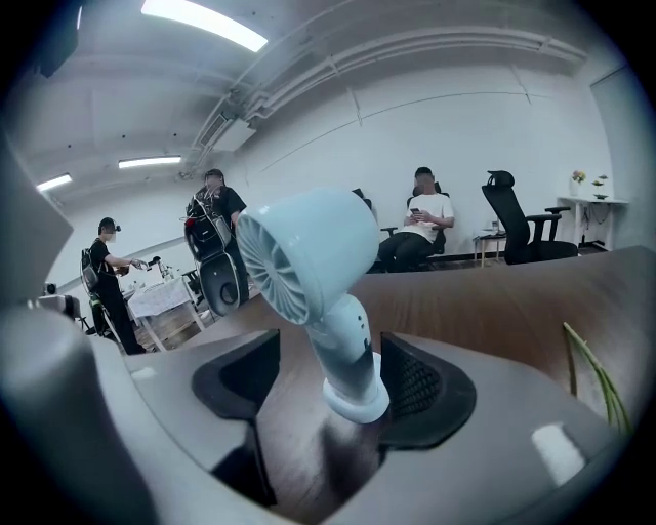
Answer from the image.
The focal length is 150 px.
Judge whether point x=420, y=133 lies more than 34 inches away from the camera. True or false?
True.
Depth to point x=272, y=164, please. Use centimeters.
264.5 centimeters.
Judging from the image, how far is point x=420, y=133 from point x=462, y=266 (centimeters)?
172.9 centimeters.
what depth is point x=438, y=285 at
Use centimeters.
27.8 centimeters.
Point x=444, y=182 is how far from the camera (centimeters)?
155.2 centimeters.
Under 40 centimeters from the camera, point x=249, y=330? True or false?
True.
